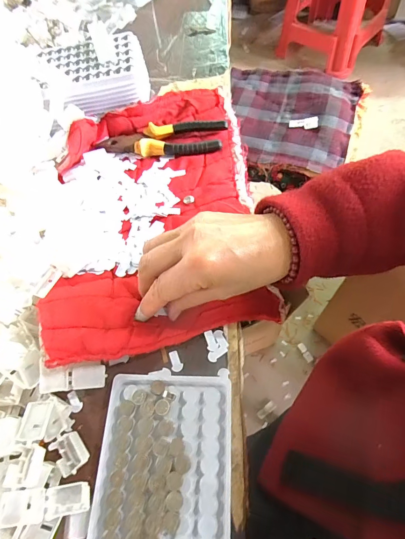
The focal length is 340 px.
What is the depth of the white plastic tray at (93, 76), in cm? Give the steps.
Edges: (53, 83), (145, 63)
True size across the line of sight ~ 11.0 cm
Apparent size = sqrt((145 - 53)**2 + (83 - 63)**2) = 94 px
Distance = focal length * true size / apparent size = 340 * 11.0 / 94 = 39.8 cm
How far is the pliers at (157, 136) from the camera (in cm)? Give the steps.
Edges: (94, 147), (221, 141)
True size across the line of sight ~ 14.5 cm
Apparent size = sqrt((221 - 94)**2 + (147 - 141)**2) = 127 px
Distance = focal length * true size / apparent size = 340 * 14.5 / 127 = 38.8 cm
